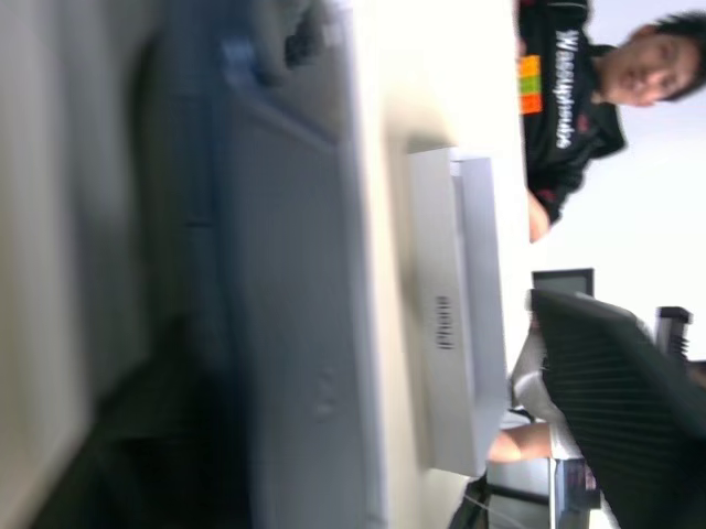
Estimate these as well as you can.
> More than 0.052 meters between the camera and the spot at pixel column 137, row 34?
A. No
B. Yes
B
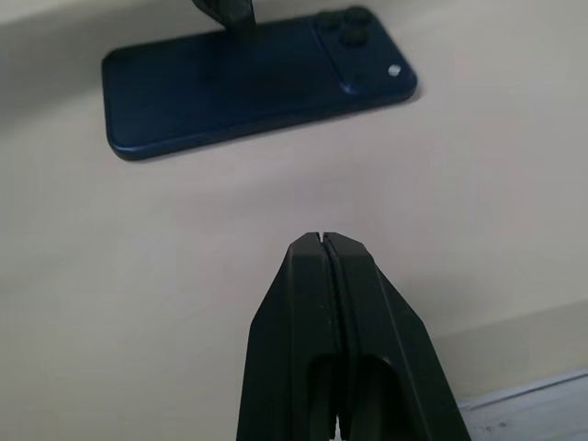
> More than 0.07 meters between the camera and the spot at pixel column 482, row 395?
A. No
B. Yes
B
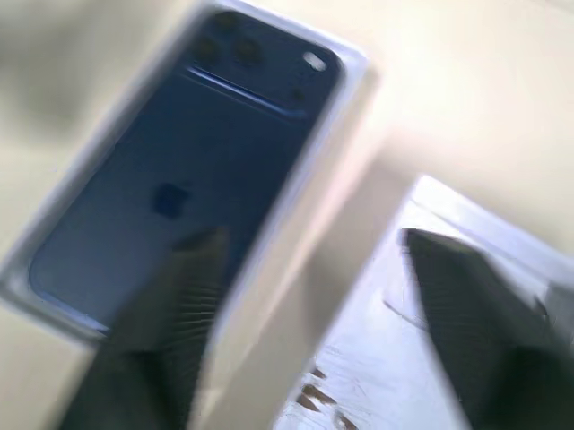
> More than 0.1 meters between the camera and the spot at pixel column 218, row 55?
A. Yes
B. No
A
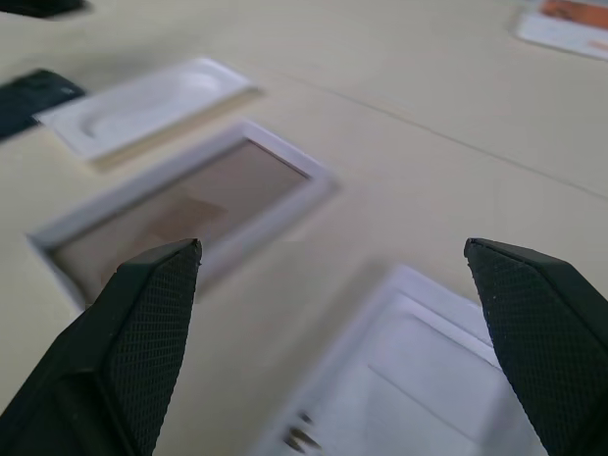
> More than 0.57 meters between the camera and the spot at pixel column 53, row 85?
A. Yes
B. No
B
